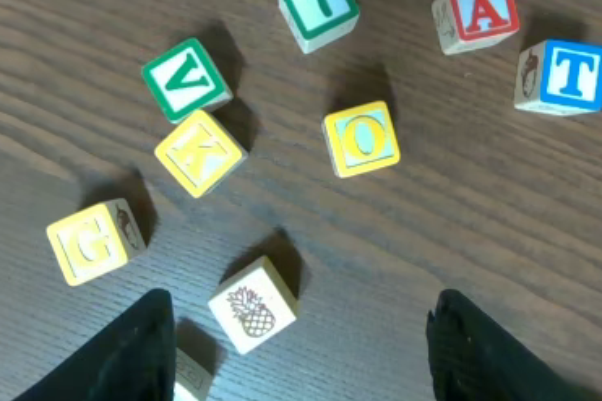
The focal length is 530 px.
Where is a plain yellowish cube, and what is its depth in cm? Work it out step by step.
Pixel: (96, 241)
Edge pixels: (83, 210), (108, 269)
Apparent size = sqrt((108 - 83)**2 + (269 - 210)**2) = 64 px
Actual size ~ 3.0 cm
Depth = focal length * actual size / apparent size = 530 * 3.0 / 64 = 24.8 cm
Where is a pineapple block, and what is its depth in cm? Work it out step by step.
Pixel: (252, 304)
Edge pixels: (223, 326), (285, 284)
Apparent size = sqrt((285 - 223)**2 + (326 - 284)**2) = 75 px
Actual size ~ 3.3 cm
Depth = focal length * actual size / apparent size = 530 * 3.3 / 75 = 23.3 cm
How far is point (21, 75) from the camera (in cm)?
27.4
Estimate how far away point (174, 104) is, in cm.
24.3
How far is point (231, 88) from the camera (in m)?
0.274
